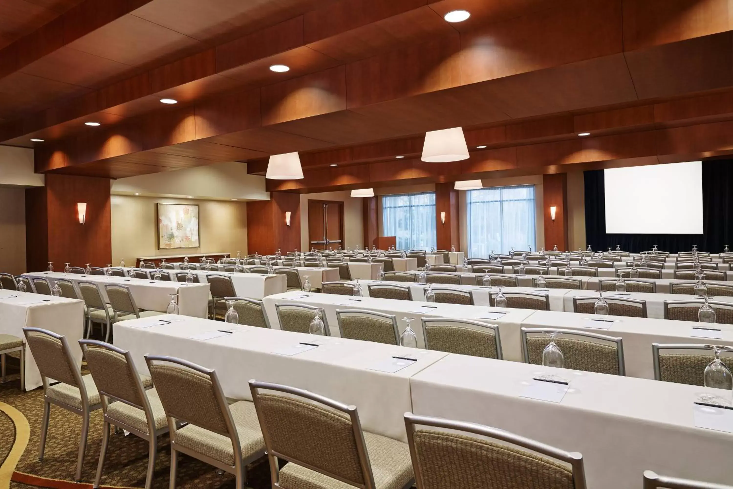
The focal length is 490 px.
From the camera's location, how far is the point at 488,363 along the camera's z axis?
2527 millimetres

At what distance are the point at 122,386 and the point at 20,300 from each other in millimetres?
3391

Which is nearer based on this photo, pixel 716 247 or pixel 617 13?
pixel 617 13

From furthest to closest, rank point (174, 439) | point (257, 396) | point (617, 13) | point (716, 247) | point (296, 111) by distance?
point (716, 247), point (296, 111), point (617, 13), point (174, 439), point (257, 396)

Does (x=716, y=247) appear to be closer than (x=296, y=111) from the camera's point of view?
No

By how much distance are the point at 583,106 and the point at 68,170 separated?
10.2 m

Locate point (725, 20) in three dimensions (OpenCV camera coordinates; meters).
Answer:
(2.68, -1.67, 3.67)

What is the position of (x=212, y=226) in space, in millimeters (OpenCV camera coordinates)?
(-5336, -641, 17125)

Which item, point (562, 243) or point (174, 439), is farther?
point (562, 243)

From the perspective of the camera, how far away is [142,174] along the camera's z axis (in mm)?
12570

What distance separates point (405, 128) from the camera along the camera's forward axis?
22.0 feet

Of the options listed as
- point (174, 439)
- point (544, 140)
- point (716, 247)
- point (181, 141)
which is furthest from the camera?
point (716, 247)

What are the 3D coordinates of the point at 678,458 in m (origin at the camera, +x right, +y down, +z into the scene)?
(1.07, 0.73, 1.69)

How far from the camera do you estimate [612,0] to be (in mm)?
4168

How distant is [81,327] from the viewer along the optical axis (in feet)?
16.9

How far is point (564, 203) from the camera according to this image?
1634 cm

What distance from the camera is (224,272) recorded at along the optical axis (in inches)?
364

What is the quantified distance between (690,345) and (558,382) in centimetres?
86

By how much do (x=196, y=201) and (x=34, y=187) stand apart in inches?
222

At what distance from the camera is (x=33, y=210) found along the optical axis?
11.6 metres

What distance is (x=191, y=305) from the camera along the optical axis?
263 inches

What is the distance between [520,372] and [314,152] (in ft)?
41.3

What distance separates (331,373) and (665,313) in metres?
3.11
